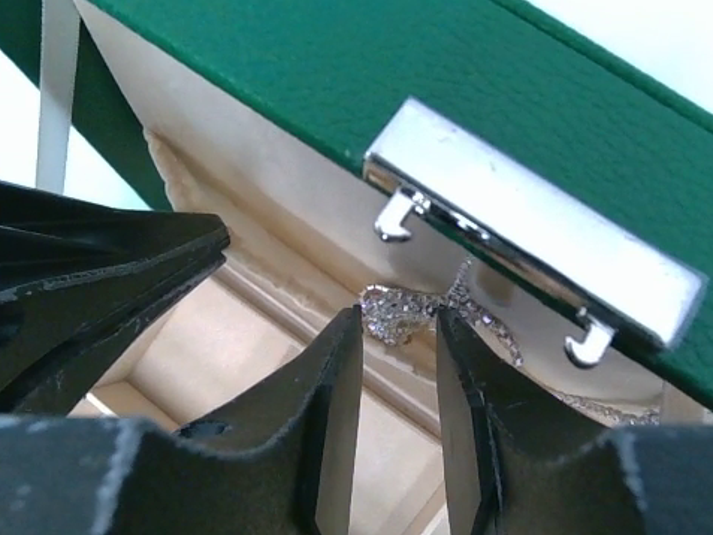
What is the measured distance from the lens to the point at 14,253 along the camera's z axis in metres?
0.143

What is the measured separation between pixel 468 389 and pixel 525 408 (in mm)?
11

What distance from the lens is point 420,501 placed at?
27.0cm

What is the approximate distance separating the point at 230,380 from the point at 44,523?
26.2cm

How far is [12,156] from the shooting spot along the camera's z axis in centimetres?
31.9

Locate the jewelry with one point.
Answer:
(401, 313)

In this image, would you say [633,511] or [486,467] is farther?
[486,467]

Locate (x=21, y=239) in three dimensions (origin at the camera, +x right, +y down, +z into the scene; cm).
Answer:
(-8.0, -0.7, 14.4)

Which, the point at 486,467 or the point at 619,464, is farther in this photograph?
the point at 486,467

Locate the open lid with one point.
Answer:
[366,57]

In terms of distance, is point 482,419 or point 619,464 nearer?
point 619,464

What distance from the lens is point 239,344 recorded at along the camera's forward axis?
288 mm

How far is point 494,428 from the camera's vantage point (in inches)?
3.00

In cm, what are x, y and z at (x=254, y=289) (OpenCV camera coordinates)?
(-4.9, 0.9, 28.7)

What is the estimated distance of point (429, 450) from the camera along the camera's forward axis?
0.271m

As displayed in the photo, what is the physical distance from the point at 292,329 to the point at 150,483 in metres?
0.250

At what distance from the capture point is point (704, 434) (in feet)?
0.109

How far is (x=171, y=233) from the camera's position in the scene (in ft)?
0.569

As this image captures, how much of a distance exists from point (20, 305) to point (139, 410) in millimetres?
189
